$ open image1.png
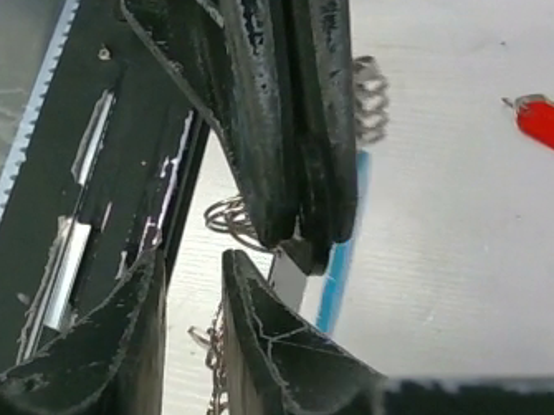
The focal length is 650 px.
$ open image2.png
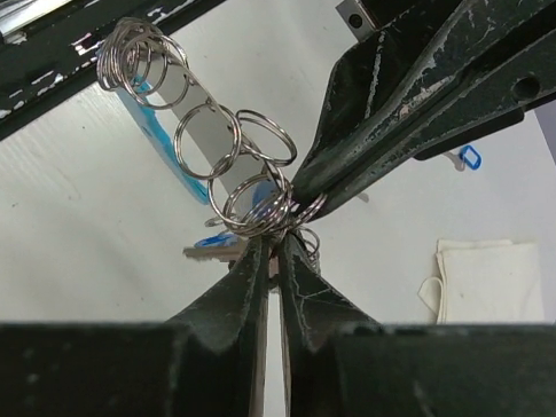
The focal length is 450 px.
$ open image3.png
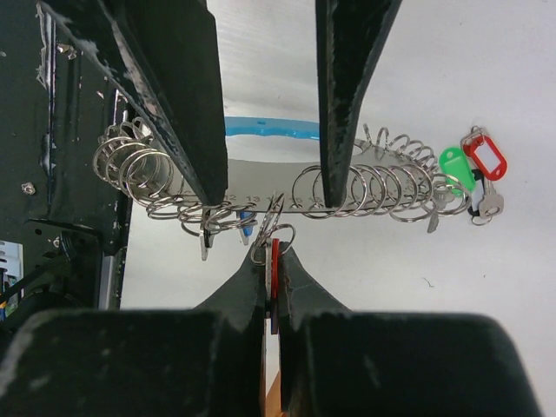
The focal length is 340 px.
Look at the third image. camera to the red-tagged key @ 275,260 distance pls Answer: Roughly 11.7 cm.
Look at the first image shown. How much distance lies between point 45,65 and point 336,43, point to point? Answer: Straight line: 41.7 cm.
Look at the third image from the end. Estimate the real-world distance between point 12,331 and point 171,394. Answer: Estimated: 11.1 cm.
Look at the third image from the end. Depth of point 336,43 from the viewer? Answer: The depth is 9.7 cm.
